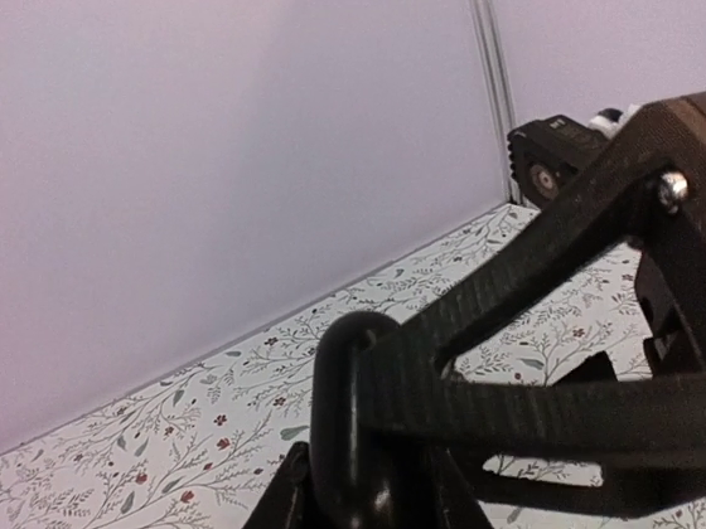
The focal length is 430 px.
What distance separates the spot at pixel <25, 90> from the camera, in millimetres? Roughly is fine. approx. 399 mm
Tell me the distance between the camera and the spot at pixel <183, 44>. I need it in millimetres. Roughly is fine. approx. 477 mm
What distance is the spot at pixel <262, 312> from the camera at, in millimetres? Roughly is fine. approx. 633 mm
